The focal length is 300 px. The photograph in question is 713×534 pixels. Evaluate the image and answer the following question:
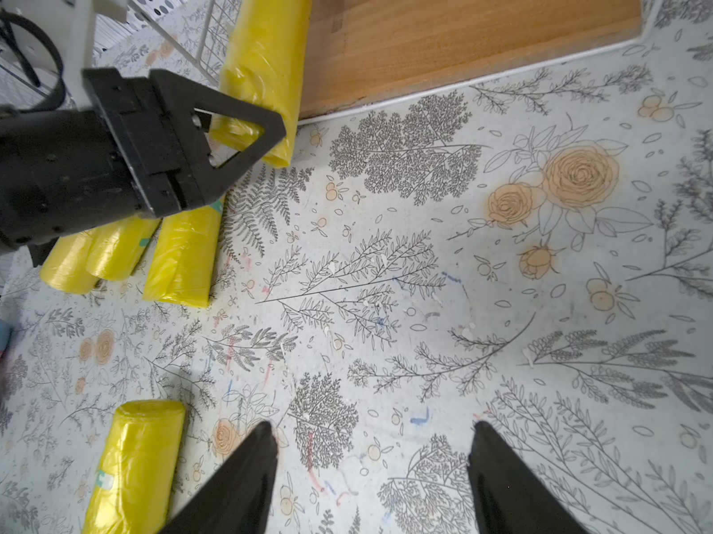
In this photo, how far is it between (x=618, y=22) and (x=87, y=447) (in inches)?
23.00

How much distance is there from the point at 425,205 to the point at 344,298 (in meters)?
0.090

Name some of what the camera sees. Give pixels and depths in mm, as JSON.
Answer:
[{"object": "mat", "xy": [551, 300], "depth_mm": 170}, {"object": "yellow roll", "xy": [268, 56], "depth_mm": 224}]

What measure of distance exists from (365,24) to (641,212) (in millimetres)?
253

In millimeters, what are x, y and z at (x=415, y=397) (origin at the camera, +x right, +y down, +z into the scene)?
(39, 80, 195)

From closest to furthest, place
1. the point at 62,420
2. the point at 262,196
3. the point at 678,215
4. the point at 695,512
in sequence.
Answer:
1. the point at 695,512
2. the point at 678,215
3. the point at 262,196
4. the point at 62,420

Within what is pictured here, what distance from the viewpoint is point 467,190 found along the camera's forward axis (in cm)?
20.6

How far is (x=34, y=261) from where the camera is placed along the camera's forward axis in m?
0.487

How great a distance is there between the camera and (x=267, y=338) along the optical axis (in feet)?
0.857

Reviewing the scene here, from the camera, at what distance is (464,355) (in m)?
0.186

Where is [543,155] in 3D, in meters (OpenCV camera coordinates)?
(0.121, -0.067, 0.187)

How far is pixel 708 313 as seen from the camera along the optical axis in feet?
0.451

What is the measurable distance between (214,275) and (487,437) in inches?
11.43

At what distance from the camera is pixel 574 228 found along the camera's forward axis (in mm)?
171

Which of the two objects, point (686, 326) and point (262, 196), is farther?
point (262, 196)

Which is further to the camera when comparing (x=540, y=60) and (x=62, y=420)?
(x=62, y=420)

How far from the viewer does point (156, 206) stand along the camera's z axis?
0.172m

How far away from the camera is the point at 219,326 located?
290 mm
